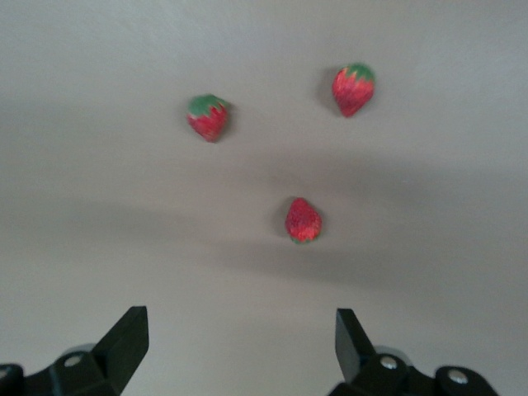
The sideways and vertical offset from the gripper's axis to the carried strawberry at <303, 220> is 0.043 m to the right and 0.030 m up.
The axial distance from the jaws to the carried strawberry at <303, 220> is 0.107 m.
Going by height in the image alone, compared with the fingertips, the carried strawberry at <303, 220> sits higher.
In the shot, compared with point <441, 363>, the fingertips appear higher.
